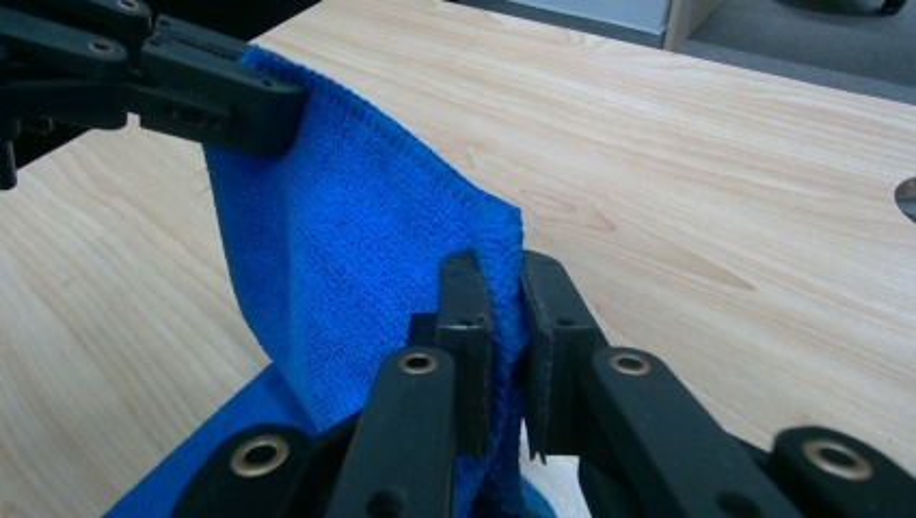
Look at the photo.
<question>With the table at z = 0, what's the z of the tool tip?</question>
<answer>109 mm.</answer>
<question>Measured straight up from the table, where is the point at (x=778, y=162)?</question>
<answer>0 mm.</answer>
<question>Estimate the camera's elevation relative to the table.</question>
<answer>201 mm.</answer>
